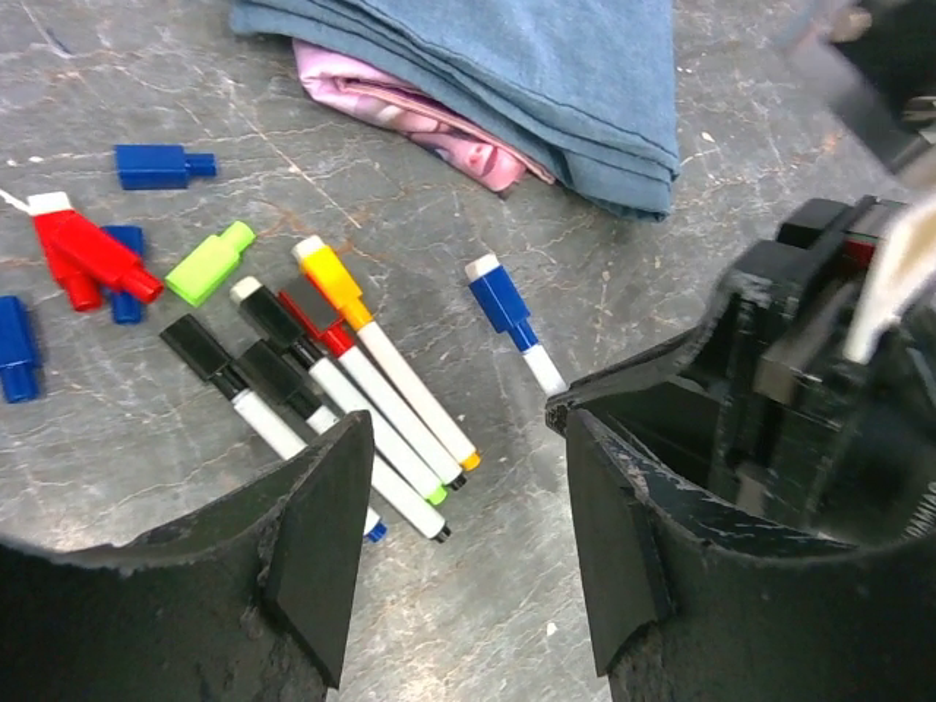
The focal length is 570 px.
I want to know how far the green cap at (239, 234) is from the camera. 21.3 centimetres
Could you estimate how far the white pen barrel at (353, 359) is from the camera? 22.1 centimetres
How much further along its pointing direction must the tool tip go to reach the level of the blue cap at (21, 359)? 3.2 centimetres
Measure the sideways offset of the green cap at (239, 234) from the jaws. 8.6 centimetres left
Given the gripper's current pointing direction, how far ahead of the fingertips is the blue cloth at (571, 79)? 18.2 centimetres
Measure the sideways offset of the white pen barrel at (353, 359) from the jaws. 4.5 centimetres left
